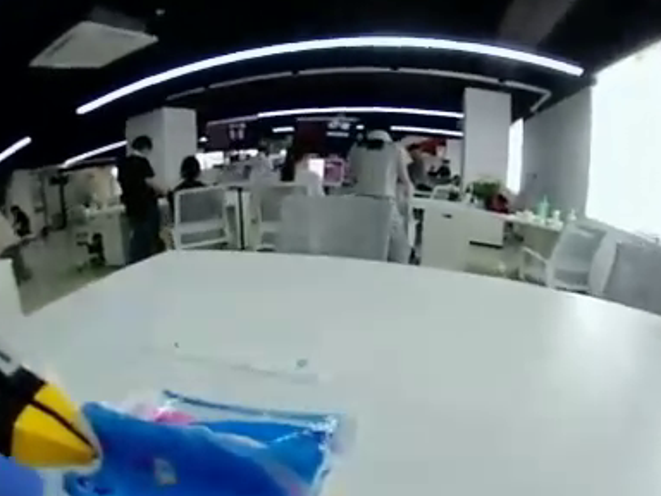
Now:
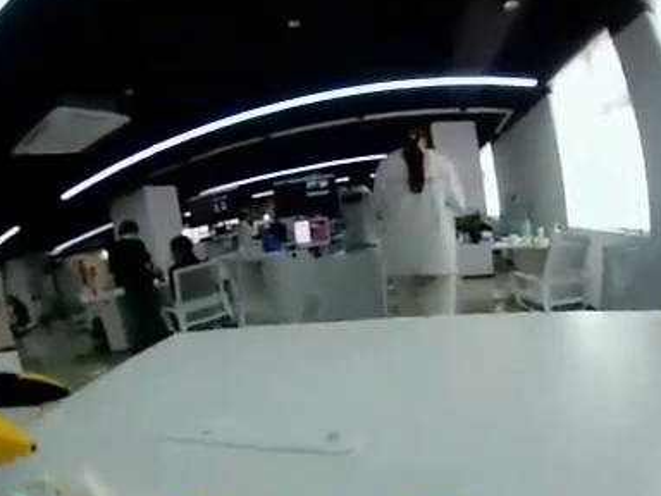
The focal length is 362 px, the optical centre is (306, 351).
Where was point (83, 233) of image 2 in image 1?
[95, 148]
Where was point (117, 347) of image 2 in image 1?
[114, 261]
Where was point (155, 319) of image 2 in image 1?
[155, 238]
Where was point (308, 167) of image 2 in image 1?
[333, 109]
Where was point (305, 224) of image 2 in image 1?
[320, 163]
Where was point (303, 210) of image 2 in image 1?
[321, 150]
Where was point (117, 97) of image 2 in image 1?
[148, 16]
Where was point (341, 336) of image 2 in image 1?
[333, 272]
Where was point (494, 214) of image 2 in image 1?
[513, 188]
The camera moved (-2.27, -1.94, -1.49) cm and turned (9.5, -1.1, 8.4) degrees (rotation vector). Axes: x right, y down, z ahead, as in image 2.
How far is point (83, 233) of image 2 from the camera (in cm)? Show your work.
Same point in image 1: (95, 148)
Lens distortion: too large to triangulate
Depth by eye ≈ 518.5 cm
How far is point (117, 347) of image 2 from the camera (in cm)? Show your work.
Same point in image 1: (114, 261)
Lens distortion: too large to triangulate
Depth by eye ≈ 415.9 cm
